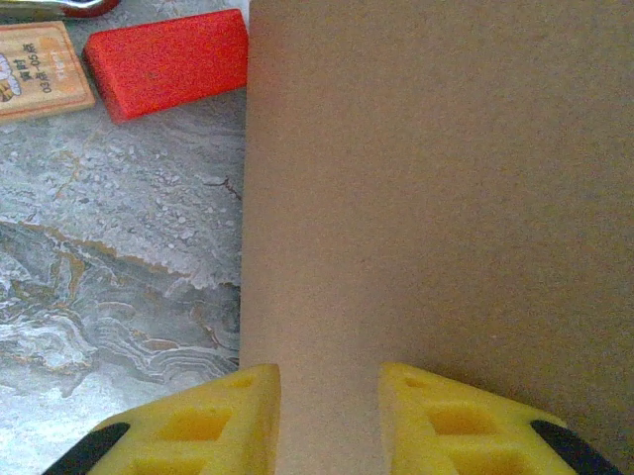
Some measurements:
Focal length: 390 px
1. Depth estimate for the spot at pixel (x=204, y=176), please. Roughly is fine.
19 centimetres
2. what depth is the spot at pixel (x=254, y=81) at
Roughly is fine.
16 centimetres
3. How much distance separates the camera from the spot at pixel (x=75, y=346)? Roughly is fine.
17 centimetres
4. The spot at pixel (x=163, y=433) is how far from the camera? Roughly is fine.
6 centimetres
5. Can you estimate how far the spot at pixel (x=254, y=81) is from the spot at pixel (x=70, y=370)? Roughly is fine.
15 centimetres
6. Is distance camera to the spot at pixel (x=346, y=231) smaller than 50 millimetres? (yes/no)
no
